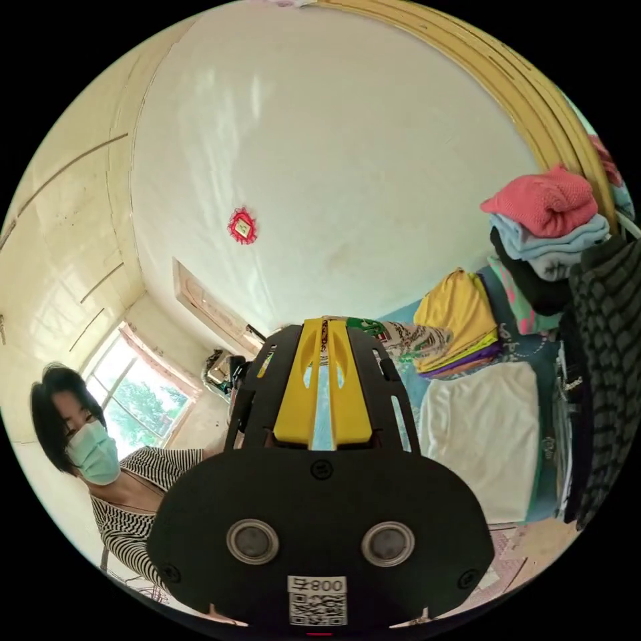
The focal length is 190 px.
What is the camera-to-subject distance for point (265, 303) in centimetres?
190.4

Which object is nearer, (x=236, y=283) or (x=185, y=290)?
(x=236, y=283)

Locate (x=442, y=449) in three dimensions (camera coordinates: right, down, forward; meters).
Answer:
(0.318, 0.332, 0.371)

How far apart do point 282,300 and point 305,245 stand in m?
0.66

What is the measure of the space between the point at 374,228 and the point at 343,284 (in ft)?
1.62

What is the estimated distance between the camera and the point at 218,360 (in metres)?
3.27

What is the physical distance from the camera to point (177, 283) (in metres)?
2.54

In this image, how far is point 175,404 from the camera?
3164 millimetres

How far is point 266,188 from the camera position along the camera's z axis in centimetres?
101.5

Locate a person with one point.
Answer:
(100, 461)

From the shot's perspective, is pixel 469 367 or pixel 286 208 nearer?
pixel 469 367

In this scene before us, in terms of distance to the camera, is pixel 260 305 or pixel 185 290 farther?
pixel 185 290

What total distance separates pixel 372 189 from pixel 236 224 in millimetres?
1086

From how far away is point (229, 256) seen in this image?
1592 mm

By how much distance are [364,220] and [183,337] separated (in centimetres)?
445.5

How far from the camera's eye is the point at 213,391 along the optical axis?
3.26 meters

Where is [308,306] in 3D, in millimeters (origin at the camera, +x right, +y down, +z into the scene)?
(-134, -163, 1698)

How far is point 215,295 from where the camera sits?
2.31m
